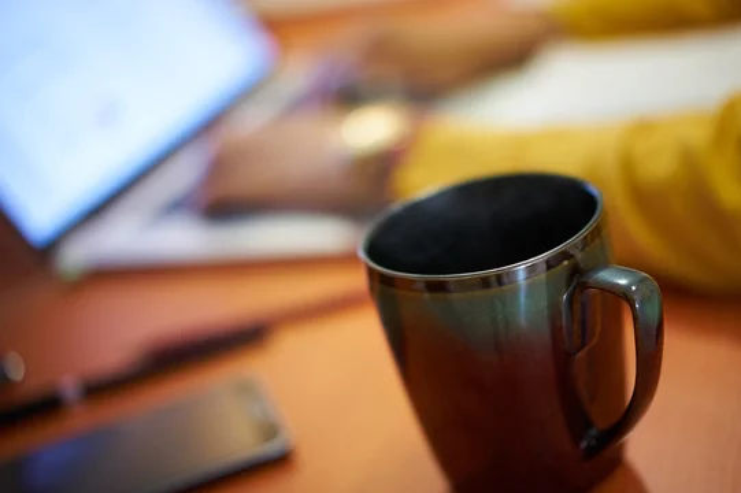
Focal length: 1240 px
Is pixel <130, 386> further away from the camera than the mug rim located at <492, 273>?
yes
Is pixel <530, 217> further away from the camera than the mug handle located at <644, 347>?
yes
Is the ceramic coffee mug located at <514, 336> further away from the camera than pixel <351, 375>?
no
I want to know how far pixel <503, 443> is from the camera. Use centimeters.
Looks like 49.0 centimeters.
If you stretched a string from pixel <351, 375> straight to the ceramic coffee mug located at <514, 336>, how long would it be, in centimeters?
19.6 centimeters or so.
